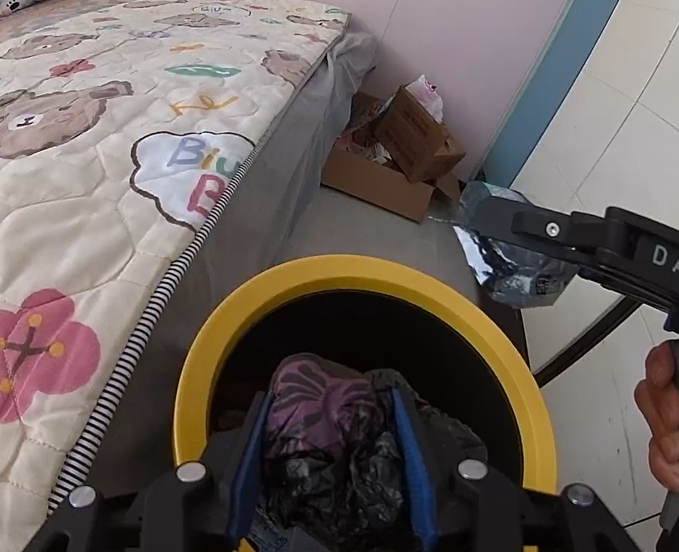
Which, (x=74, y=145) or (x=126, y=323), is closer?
(x=126, y=323)

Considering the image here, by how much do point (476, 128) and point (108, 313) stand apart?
165.2 cm

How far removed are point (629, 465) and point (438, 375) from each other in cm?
44.3

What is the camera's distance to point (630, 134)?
0.626 meters

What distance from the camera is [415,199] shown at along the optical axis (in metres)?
1.380

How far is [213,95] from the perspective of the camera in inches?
15.43

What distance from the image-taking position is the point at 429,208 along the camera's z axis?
152.2 cm

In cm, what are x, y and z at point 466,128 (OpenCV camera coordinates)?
(56.1, -66.2, 149.9)

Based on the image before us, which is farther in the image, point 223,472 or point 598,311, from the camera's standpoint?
point 598,311

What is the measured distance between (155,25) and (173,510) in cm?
100.5

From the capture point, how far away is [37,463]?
0.363 feet

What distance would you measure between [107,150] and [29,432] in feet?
0.802

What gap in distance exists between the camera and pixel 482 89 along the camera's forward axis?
135.9 cm

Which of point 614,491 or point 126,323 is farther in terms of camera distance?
point 614,491

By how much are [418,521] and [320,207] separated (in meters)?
1.261

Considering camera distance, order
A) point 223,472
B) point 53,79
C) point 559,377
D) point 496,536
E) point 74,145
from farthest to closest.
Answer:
point 559,377 → point 53,79 → point 74,145 → point 223,472 → point 496,536

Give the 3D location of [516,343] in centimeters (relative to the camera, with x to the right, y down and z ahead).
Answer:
(47.0, 16.9, 89.9)

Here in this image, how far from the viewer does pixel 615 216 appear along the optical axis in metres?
0.096

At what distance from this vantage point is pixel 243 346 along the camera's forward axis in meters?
0.246

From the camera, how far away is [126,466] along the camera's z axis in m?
0.158

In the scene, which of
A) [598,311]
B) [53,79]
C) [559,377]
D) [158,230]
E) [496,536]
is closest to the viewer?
[496,536]

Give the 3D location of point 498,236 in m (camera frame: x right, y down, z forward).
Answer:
(0.070, -0.018, 0.153)

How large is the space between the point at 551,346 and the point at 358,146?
102.6 cm
